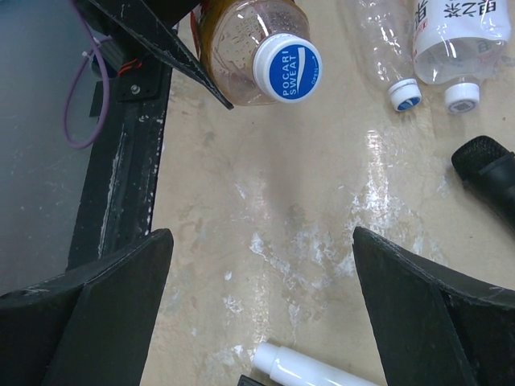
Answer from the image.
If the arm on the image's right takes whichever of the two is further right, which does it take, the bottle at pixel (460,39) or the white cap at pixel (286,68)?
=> The bottle
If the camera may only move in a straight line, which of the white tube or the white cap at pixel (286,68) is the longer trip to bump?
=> The white tube
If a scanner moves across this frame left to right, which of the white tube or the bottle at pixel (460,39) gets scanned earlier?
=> The white tube
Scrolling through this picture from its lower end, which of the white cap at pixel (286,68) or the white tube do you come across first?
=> The white tube
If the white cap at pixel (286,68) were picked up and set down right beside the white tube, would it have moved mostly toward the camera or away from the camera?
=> Away from the camera
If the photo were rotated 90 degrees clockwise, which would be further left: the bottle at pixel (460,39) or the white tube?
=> The white tube
